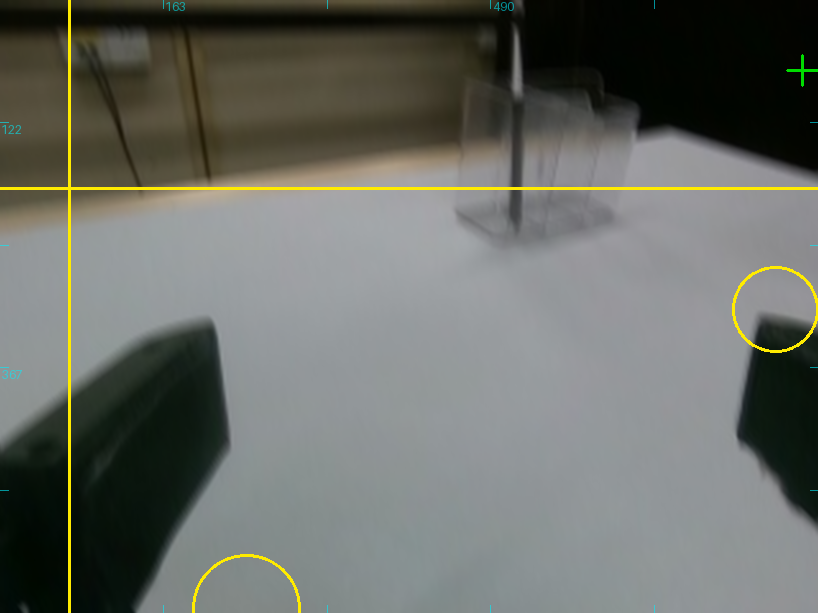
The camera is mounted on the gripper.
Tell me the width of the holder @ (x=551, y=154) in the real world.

~5.2 inches

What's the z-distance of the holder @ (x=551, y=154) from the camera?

~15.1 inches

